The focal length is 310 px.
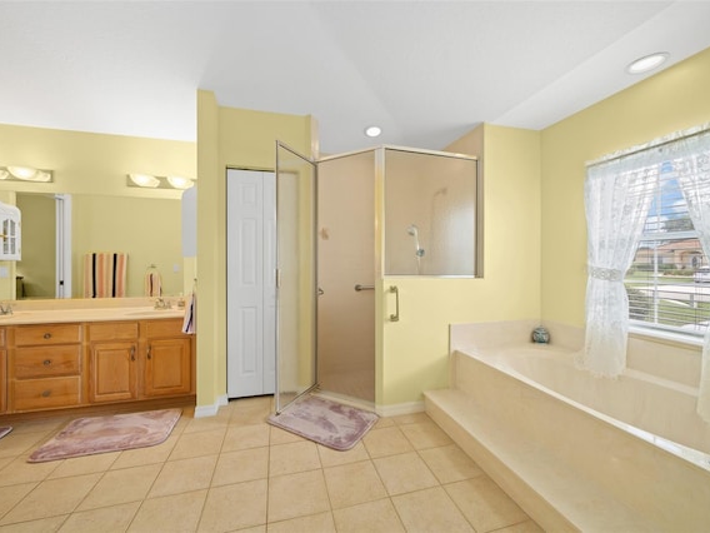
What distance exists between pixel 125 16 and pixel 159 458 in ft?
8.68

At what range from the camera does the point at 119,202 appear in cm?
305

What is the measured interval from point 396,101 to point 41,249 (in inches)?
138

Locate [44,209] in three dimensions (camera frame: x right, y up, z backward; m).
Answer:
(-2.93, 0.54, -2.87)

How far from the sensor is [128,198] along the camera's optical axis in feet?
10.1

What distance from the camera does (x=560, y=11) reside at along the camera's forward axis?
1.61m

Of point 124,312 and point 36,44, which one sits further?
point 124,312

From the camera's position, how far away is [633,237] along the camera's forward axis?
211cm

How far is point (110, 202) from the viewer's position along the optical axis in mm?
3024

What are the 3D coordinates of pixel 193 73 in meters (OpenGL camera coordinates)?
(-1.19, 1.42, -2.23)

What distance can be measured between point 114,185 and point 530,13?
3671 millimetres

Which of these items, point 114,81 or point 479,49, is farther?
point 114,81

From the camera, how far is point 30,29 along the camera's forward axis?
5.97ft

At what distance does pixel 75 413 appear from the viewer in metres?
2.48

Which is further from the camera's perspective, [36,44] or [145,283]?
[145,283]

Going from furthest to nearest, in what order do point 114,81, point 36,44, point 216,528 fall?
point 114,81
point 36,44
point 216,528

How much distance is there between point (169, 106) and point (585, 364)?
3.95 metres

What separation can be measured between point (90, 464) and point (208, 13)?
2.77 m

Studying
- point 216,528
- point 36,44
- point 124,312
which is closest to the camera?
point 216,528

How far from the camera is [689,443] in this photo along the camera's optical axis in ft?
5.61

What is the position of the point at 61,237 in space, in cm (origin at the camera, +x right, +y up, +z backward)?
(-279, 28, -289)

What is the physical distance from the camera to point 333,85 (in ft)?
7.96

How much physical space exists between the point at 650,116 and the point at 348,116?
2228 millimetres
